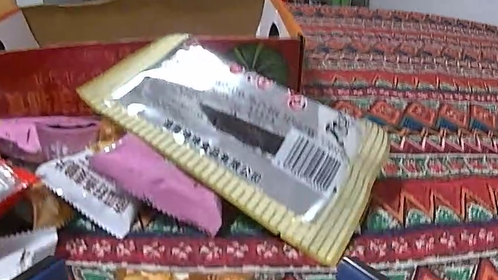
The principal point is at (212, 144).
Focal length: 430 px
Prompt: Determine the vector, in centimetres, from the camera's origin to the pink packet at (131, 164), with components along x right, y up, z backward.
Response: (-3.9, -0.2, -22.4)

